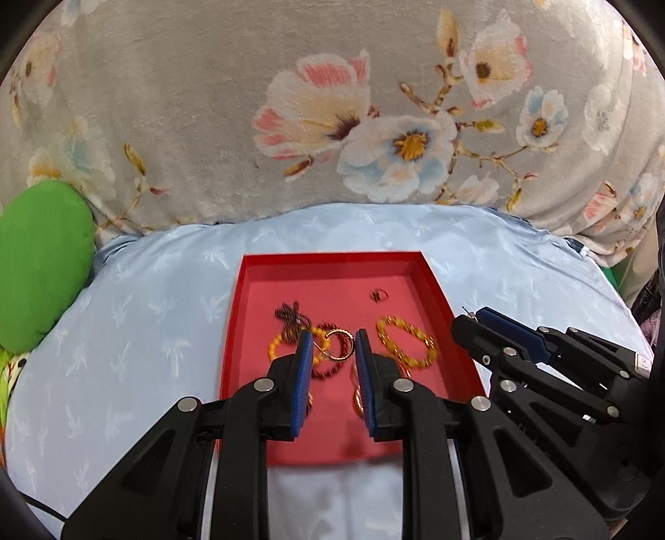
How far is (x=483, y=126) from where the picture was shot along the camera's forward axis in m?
0.355

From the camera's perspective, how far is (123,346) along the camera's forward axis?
236 millimetres

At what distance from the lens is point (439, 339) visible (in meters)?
0.278

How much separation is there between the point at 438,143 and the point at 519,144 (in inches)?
7.90

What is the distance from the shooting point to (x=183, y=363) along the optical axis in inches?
9.31

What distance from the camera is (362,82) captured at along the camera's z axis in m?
0.291

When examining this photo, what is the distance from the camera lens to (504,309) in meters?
0.330

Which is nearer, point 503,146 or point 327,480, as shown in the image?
point 327,480

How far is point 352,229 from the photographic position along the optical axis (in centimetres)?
39.7

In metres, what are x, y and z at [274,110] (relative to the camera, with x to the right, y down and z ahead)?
(-0.084, -0.229, 0.309)

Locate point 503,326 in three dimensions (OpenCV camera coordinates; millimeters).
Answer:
(102, 34, 125)

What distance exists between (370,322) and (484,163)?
0.406m

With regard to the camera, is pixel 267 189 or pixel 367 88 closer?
pixel 367 88

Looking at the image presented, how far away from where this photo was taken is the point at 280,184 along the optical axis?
1.384 feet

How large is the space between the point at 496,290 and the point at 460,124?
294 millimetres

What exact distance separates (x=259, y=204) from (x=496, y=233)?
0.455 metres

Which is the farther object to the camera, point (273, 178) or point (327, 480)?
point (273, 178)

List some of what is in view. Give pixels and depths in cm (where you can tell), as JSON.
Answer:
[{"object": "red tray", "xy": [434, 287], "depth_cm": 29.8}, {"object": "gold hoop earring", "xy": [338, 346]}]
